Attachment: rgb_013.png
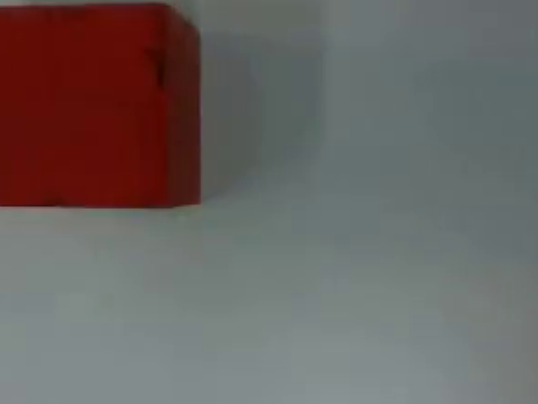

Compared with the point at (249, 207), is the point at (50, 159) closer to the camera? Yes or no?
Yes.
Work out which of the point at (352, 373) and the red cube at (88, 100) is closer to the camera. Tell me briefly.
The red cube at (88, 100), by the look of it.
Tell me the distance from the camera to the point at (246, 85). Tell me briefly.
Roughly 318 millimeters from the viewpoint.
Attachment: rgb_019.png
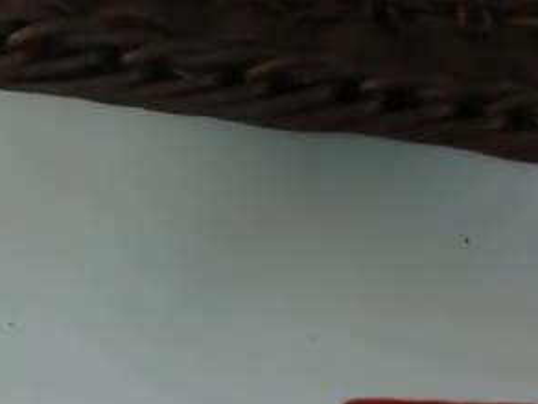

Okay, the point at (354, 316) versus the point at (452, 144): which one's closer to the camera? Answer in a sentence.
The point at (452, 144) is closer to the camera.
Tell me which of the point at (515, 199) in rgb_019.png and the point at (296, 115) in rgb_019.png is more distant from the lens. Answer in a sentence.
The more distant is the point at (515, 199) in rgb_019.png.
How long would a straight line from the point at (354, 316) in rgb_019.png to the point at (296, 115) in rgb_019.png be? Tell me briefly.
Just about 71 millimeters.
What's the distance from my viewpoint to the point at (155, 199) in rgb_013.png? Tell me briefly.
Estimated at 270 millimeters.
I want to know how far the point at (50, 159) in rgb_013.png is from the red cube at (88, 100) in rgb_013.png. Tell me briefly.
Around 17 millimeters, point to point.
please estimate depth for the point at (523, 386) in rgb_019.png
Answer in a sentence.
I'd say 282 millimeters.
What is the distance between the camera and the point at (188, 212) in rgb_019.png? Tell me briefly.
Somewhere near 284 millimeters.
